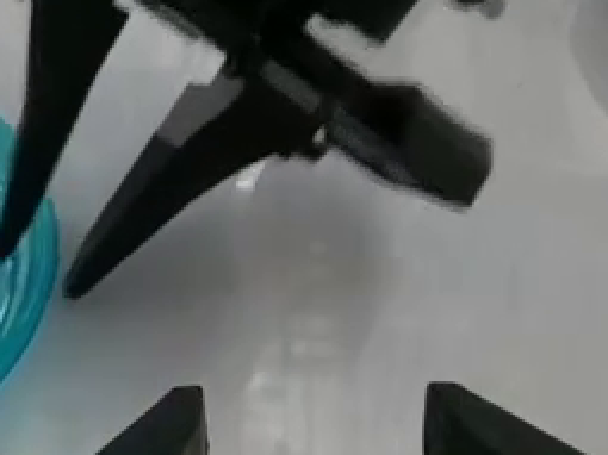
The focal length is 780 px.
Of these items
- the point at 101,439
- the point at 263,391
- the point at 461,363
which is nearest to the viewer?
the point at 101,439

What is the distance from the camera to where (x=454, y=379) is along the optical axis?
240 mm

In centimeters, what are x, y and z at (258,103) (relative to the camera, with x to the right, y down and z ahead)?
(-1.2, -3.1, 20.1)

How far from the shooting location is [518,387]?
24.5 centimetres

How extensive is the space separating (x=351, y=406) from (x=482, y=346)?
0.055 m

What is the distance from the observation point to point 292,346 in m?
0.231

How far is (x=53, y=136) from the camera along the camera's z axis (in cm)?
19.7

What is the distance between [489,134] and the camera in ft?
1.102

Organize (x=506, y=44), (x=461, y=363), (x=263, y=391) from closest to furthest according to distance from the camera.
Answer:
(x=263, y=391)
(x=461, y=363)
(x=506, y=44)

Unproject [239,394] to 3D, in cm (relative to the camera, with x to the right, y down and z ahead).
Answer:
(-1.8, 4.7, 21.4)

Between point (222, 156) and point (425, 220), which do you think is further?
point (425, 220)

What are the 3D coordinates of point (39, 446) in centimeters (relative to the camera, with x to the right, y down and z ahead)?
(-6.7, 5.5, 18.6)

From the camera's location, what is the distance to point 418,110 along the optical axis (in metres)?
0.216

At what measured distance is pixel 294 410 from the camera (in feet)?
0.707

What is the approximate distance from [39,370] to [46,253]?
39 mm

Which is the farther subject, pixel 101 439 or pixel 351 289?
pixel 351 289

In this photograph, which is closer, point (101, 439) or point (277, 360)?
point (101, 439)

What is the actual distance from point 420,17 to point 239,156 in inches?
8.26

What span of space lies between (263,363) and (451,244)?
9.3 cm

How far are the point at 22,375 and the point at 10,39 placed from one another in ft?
0.493

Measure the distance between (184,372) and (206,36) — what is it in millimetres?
91

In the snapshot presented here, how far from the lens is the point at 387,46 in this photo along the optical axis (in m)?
0.360

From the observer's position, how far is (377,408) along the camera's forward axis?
22.5 cm
